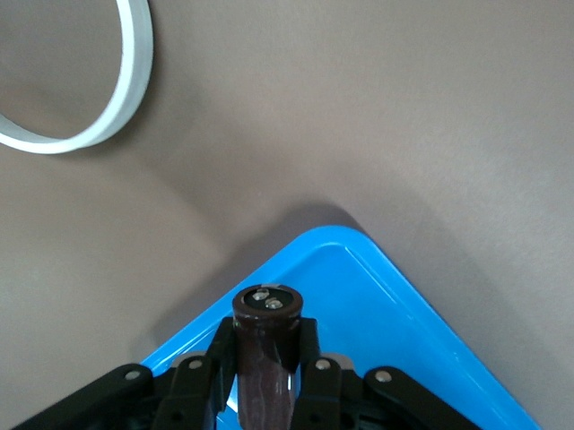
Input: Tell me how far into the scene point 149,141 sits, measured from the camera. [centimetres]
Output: 25.8 centimetres
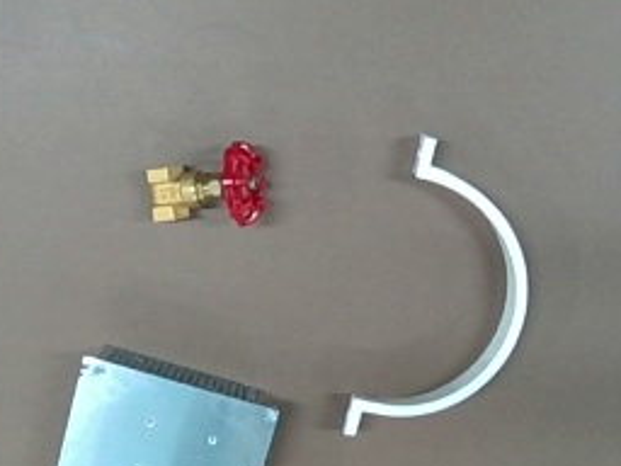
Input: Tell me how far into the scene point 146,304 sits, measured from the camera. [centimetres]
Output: 62.3 centimetres
